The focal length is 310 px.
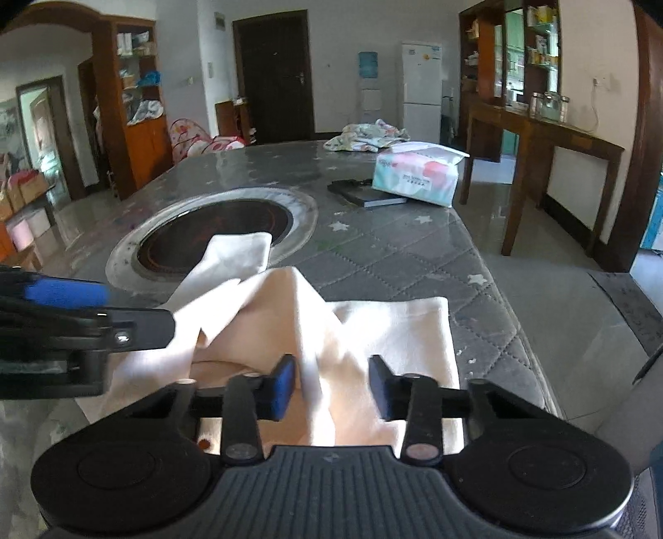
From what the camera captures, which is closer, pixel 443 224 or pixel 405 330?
pixel 405 330

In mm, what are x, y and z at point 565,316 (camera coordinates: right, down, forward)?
(1085, 138, 1113)

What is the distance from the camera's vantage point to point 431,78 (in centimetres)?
295.1

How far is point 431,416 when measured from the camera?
6.9 centimetres

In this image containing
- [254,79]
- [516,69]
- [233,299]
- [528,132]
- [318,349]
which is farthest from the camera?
[254,79]

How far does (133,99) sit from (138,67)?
435 mm

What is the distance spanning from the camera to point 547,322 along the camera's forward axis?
110.2 cm

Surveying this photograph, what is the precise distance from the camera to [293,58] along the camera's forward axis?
3340mm

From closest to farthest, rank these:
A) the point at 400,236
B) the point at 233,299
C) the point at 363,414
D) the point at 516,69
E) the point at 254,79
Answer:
1. the point at 363,414
2. the point at 233,299
3. the point at 400,236
4. the point at 516,69
5. the point at 254,79

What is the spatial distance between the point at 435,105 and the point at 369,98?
0.888 m

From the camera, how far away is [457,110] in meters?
3.392

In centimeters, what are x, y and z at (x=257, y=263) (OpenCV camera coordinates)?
(-7.6, -2.4, 31.2)

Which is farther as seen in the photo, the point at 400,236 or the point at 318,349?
the point at 400,236

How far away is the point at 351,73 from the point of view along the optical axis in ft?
11.070

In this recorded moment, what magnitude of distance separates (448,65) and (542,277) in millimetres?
3396

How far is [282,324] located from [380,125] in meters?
0.801

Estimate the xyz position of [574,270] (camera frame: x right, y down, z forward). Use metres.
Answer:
(1.425, -0.095, 1.382)

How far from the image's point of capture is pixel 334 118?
379.6 centimetres

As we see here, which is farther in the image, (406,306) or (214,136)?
(214,136)

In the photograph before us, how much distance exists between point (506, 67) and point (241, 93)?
351.5 centimetres

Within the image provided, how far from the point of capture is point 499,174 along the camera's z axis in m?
2.778

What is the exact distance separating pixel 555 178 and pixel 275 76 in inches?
144.79

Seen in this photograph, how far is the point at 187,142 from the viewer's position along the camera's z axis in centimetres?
301.6
